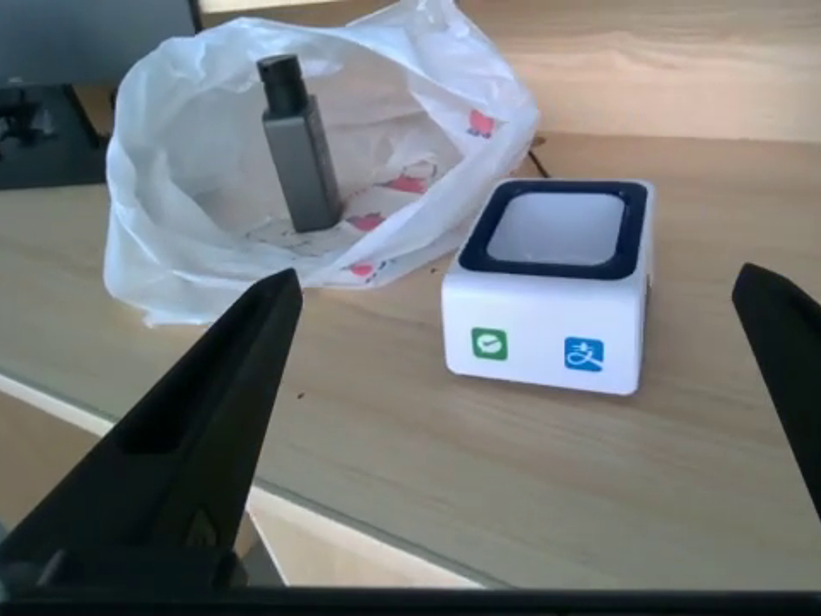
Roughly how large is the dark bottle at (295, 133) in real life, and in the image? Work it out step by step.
Physical span ~ 13.8 cm
Opposite edges: (274, 57), (321, 228)
Span in pixels = sqrt((321 - 274)**2 + (228 - 57)**2) = 177 px
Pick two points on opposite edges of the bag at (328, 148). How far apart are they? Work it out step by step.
Physical span ~ 32.0 cm
Opposite edges: (110, 194), (534, 105)
Span in pixels = sqrt((534 - 110)**2 + (194 - 105)**2) = 433 px
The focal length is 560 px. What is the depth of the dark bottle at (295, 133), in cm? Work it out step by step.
Distance from the camera = focal length * physical span / span in pixels = 560 * 13.8 / 177 = 43.7 cm
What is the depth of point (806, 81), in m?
0.502
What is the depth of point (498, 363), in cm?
28.1
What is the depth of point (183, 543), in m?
0.072
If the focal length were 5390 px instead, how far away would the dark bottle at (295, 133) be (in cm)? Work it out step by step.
Distance from the camera = focal length * physical span / span in pixels = 5390 * 13.8 / 177 = 420.2 cm
